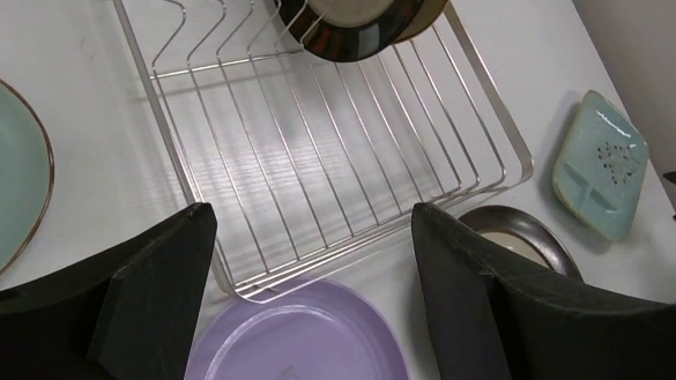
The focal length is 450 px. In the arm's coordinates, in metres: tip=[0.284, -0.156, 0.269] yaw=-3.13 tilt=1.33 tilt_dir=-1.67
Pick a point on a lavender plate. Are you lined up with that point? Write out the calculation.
Lavender plate: at (309, 362)
Spot straight below the gripper: (198, 301)
Offset right in the picture ≈ 0.096 m
Offset up in the picture ≈ -0.045 m
Picture right, in the arm's axes = (cos(yaw), sin(yaw)) = (cos(-3.13), sin(-3.13)) = (-1.000, -0.012)
Picture up, in the arm's axes = (-sin(yaw), cos(yaw)) = (0.012, -1.000)
Move = offset right · picture right + offset up · picture up = 0.096 · (-1.000, -0.012) + (-0.045) · (0.012, -1.000) = (-0.097, 0.044) m
Target = tip + move = (0.284, -0.156) + (-0.097, 0.044) = (0.187, -0.112) m
Length of the move = √((-0.097)² + 0.044²) = 0.107 m
Lined up (within 0.02 m)? 0.107 ≥ 0.02, so no
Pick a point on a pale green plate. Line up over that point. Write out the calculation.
Pale green plate: at (4, 148)
Spot straight below the gripper: (198, 301)
Offset right in the picture ≈ -0.157 m
Offset up in the picture ≈ 0.103 m
Picture right, in the arm's axes = (cos(yaw), sin(yaw)) = (cos(-3.13), sin(-3.13)) = (-1.000, -0.012)
Picture up, in the arm's axes = (-sin(yaw), cos(yaw)) = (0.012, -1.000)
Move = offset right · picture right + offset up · picture up = -0.157 · (-1.000, -0.012) + 0.103 · (0.012, -1.000) = (0.158, -0.101) m
Target = tip + move = (0.284, -0.156) + (0.158, -0.101) = (0.442, -0.257) m
Length of the move = √(0.158² + (-0.101)²) = 0.188 m
Lined up before moving (within 0.02 m)? 0.188 ≥ 0.02, so no
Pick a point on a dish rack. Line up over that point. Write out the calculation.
Dish rack: at (314, 154)
Spot straight below the gripper: (198, 301)
Offset right in the picture ≈ 0.099 m
Offset up in the picture ≈ 0.146 m
Picture right, in the arm's axes = (cos(yaw), sin(yaw)) = (cos(-3.13), sin(-3.13)) = (-1.000, -0.012)
Picture up, in the arm's axes = (-sin(yaw), cos(yaw)) = (0.012, -1.000)
Move = offset right · picture right + offset up · picture up = 0.099 · (-1.000, -0.012) + 0.146 · (0.012, -1.000) = (-0.097, -0.147) m
Target = tip + move = (0.284, -0.156) + (-0.097, -0.147) = (0.187, -0.303) m
Length of the move = √((-0.097)² + (-0.147)²) = 0.176 m
Lined up before moving (within 0.02 m)? 0.176 ≥ 0.02, so no
